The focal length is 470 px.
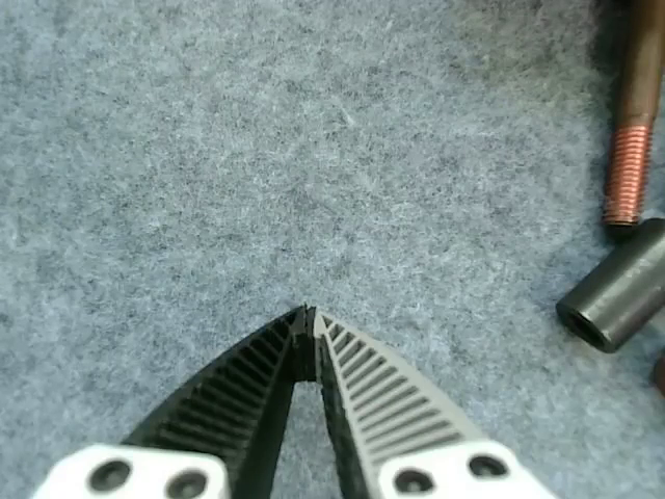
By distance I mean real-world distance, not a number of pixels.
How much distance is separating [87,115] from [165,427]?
0.326ft

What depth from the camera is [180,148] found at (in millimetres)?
135

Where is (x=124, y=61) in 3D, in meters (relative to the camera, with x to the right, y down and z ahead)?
(-0.061, -0.055, 0.138)

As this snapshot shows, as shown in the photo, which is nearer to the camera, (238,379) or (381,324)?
(238,379)

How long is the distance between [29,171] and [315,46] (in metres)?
0.090

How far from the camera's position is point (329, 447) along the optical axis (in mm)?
126

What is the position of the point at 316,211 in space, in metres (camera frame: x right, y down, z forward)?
(-0.004, -0.011, 0.131)

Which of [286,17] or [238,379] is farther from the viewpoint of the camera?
[286,17]

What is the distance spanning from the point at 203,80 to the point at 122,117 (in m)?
0.026

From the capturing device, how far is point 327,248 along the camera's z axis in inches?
5.11

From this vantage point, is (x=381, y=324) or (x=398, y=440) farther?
(x=381, y=324)

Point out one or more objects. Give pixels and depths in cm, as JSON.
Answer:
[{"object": "sleeve", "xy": [618, 286], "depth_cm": 11.1}]

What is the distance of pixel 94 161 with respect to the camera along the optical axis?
136 mm

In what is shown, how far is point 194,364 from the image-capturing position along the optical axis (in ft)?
0.426

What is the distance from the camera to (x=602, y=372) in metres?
0.124

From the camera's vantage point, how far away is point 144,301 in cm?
13.2

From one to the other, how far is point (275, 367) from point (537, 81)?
4.08 inches

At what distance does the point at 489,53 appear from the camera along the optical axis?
0.131m
